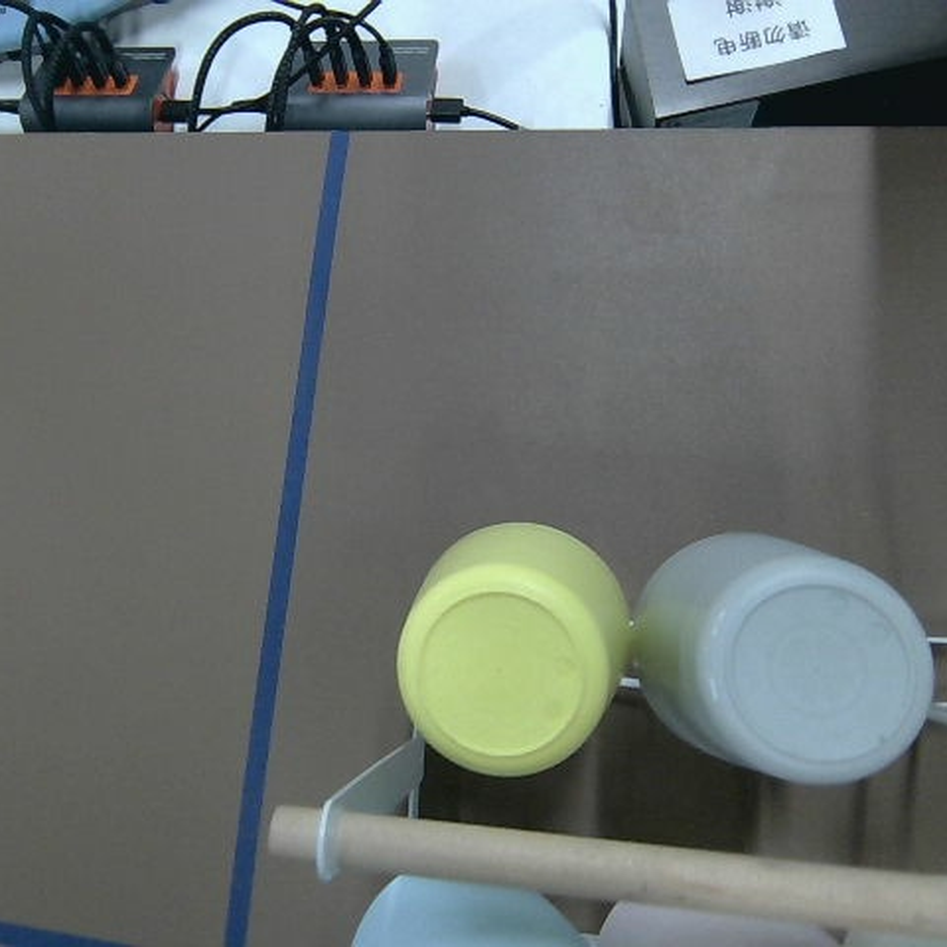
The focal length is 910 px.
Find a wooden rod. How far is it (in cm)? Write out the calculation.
Position in the image: (831, 896)
Opposite edges: (679, 907), (685, 850)
Span in the image = sqrt((685 - 679)^2 + (907 - 850)^2) = 57 px
Actual span: about 1.3 cm
Depth = focal length * actual span / span in the image = 910 * 1.3 / 57 = 20.8 cm
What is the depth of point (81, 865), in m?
0.414
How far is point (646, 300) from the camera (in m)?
0.418
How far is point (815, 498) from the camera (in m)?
0.389
